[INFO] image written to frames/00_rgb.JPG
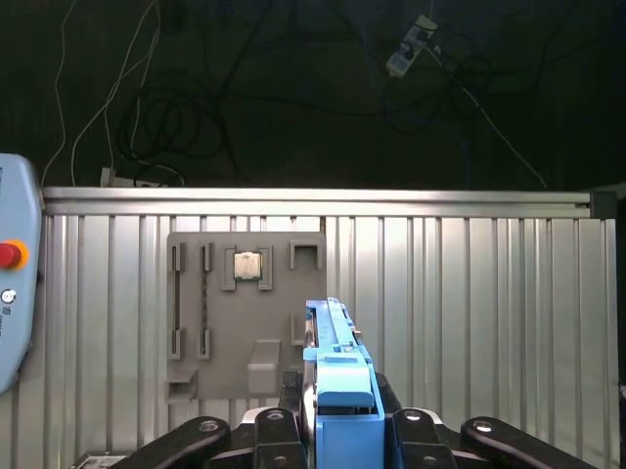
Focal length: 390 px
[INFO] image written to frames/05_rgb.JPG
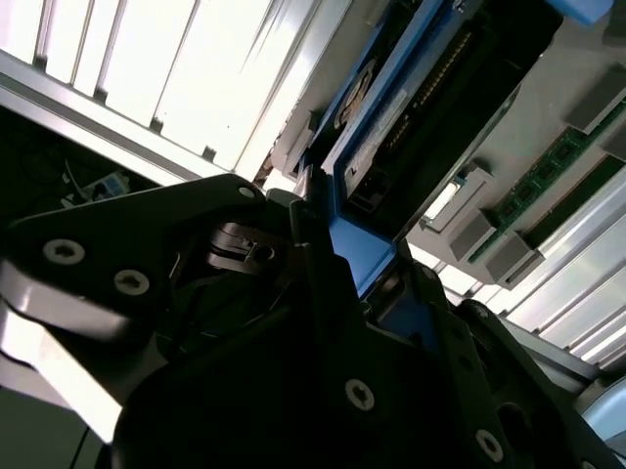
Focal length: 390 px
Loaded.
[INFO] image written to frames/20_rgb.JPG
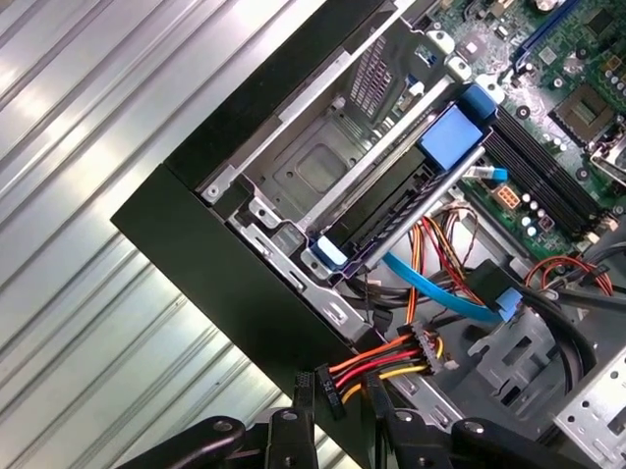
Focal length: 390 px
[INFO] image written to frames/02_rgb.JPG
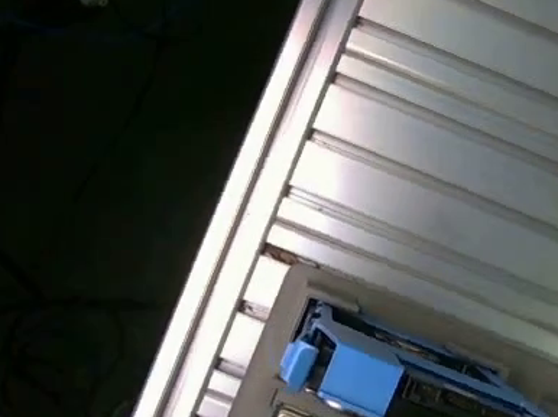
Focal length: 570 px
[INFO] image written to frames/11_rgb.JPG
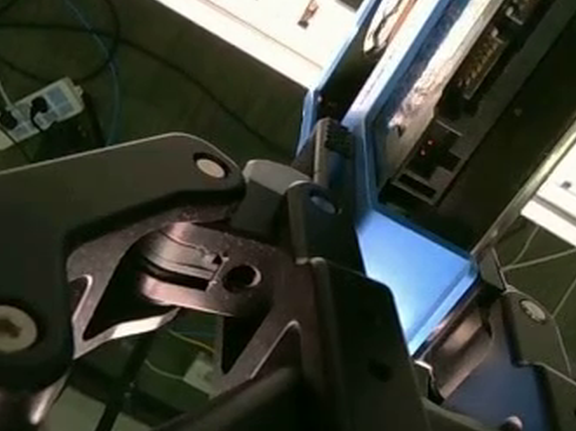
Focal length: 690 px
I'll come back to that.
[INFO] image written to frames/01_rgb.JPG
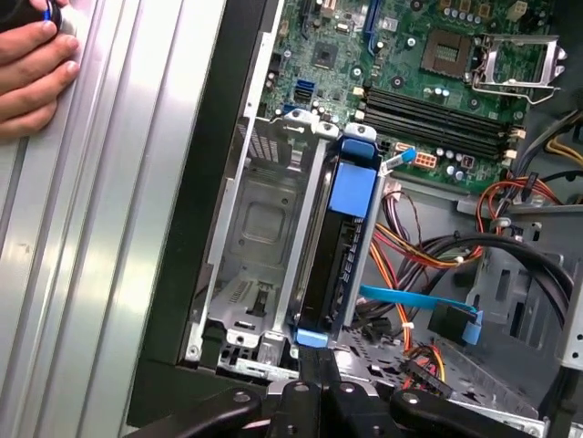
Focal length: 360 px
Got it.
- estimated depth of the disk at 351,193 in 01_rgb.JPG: 19.4 centimeters
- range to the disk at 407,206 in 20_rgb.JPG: 20.0 centimeters
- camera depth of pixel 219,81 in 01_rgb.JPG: 17.6 centimeters
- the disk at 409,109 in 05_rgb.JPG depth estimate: 11.9 centimeters
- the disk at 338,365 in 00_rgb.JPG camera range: 12.9 centimeters
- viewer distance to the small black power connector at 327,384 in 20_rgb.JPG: 15.7 centimeters
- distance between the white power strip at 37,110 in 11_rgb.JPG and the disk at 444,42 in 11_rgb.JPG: 143.9 centimeters
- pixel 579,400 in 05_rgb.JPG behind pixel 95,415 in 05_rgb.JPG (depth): 30.5 centimeters
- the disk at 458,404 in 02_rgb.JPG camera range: 20.5 centimeters
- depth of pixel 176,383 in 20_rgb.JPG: 34.5 centimeters
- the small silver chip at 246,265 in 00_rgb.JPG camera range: 49.3 centimeters
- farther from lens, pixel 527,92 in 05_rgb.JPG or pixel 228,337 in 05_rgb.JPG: pixel 527,92 in 05_rgb.JPG
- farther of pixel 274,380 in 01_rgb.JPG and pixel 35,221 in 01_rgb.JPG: pixel 35,221 in 01_rgb.JPG
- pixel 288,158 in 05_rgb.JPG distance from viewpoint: 25.9 centimeters
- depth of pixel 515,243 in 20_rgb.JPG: 34.1 centimeters
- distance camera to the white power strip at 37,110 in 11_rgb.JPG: 145.8 centimeters
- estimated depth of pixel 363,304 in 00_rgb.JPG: 52.2 centimeters
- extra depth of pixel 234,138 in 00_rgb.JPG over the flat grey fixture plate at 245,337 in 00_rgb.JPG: 83.2 centimeters
